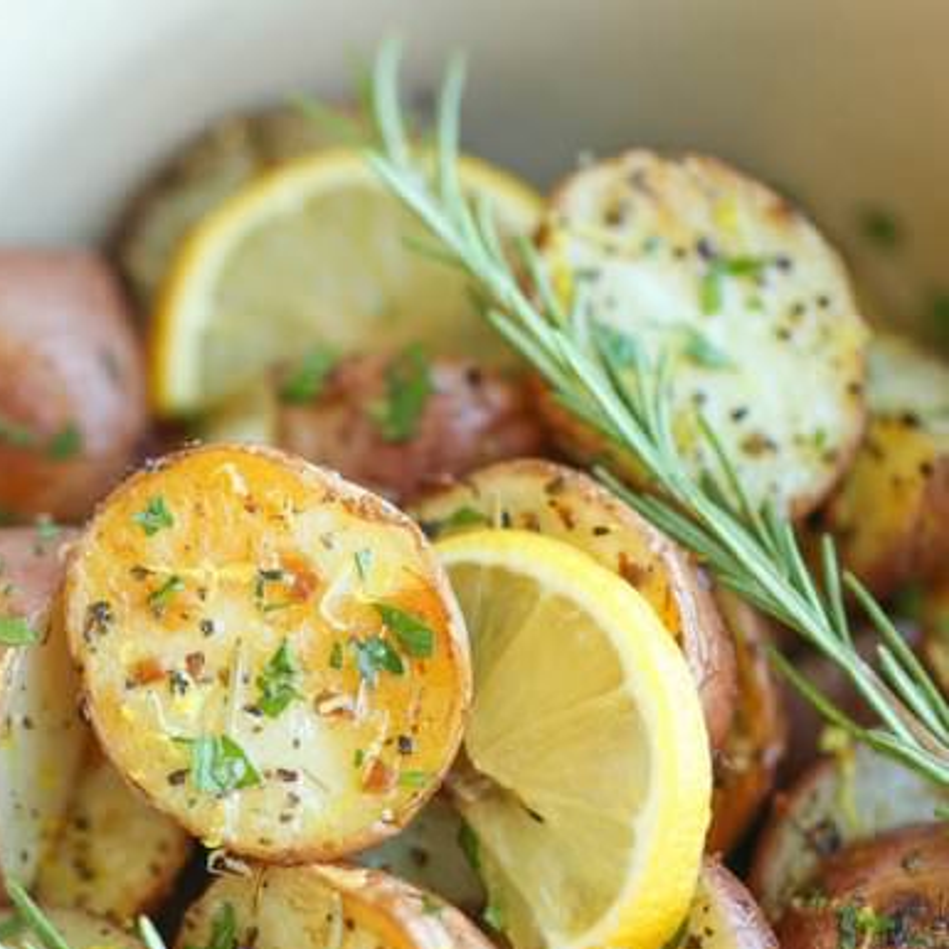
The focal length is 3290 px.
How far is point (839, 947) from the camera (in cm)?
36.8
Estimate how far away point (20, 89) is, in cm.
42.4
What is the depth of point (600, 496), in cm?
37.3
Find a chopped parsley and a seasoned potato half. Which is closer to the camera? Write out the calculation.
Chopped parsley: pixel (403, 395), depth ≈ 41.2 cm
Seasoned potato half: pixel (269, 654), depth ≈ 36.0 cm
Depths: 36.0 < 41.2
Closer: seasoned potato half
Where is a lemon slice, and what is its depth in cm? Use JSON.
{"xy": [575, 762], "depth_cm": 35.8}
